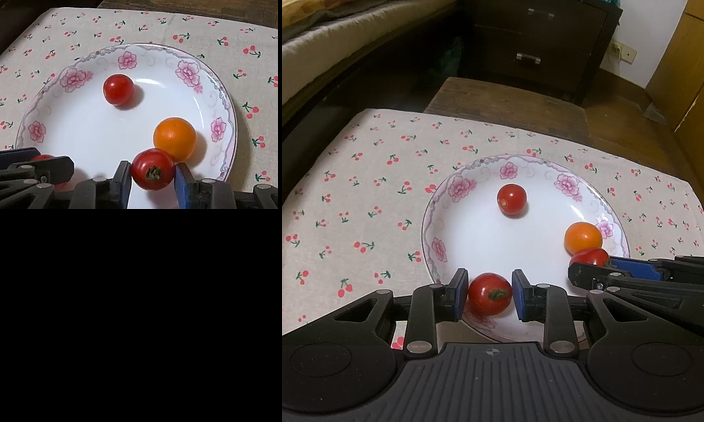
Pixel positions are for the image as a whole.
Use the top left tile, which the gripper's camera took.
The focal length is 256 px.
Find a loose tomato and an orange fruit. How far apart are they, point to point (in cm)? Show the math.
Loose tomato: pixel (118, 90), depth ≈ 22.4 cm
Orange fruit: pixel (174, 139), depth ≈ 17.9 cm
Gap across the image ≈ 5.9 cm
Depth gap = 22.4 − 17.9 = 4.5 cm
Straight-line distance = √(gap across the image² + depth gap²) = √(5.9² + 4.5²) = 7.4 cm
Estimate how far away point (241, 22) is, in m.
0.272
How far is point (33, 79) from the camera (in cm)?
29.6
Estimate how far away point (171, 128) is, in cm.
18.2
